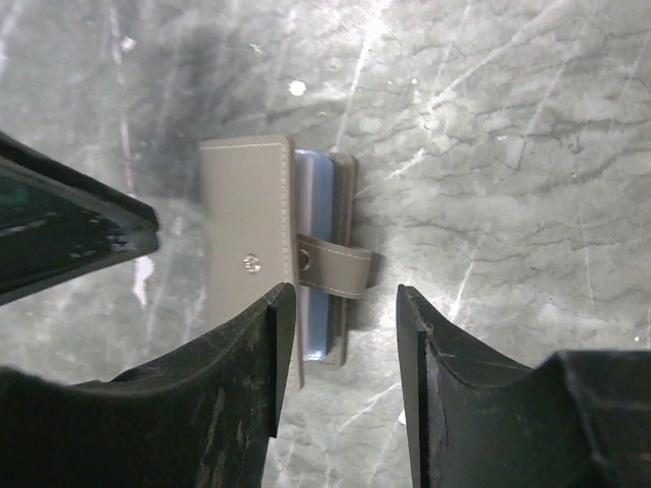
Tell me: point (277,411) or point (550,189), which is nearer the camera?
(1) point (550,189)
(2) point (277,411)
2
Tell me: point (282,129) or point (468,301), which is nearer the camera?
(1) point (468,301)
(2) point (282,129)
1
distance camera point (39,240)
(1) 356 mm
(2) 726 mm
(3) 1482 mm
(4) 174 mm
4
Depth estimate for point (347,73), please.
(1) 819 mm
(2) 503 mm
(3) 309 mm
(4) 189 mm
4
